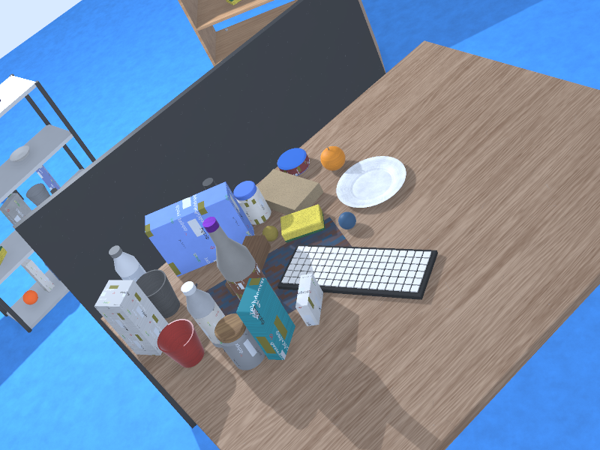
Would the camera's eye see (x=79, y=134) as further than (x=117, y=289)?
Yes

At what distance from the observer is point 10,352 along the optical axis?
135.37 inches

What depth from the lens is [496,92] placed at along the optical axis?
2065mm

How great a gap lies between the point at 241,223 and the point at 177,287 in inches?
9.35

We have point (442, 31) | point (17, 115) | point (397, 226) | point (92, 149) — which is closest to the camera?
point (397, 226)

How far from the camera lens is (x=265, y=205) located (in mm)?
2033

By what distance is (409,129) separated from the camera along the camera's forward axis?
209.4 centimetres

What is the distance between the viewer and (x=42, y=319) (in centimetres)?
351.0

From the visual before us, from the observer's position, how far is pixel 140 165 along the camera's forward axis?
2.259m

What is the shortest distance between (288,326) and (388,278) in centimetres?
24.3

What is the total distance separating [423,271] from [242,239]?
0.499 meters

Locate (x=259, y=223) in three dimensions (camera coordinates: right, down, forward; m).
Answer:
(-0.103, -0.005, 2.045)

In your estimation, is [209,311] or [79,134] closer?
[209,311]

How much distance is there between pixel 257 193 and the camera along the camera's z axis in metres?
2.004

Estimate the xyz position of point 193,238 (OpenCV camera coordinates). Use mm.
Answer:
(-264, 34, 1960)

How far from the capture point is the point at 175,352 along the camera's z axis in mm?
1740

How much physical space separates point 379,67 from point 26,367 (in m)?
1.924
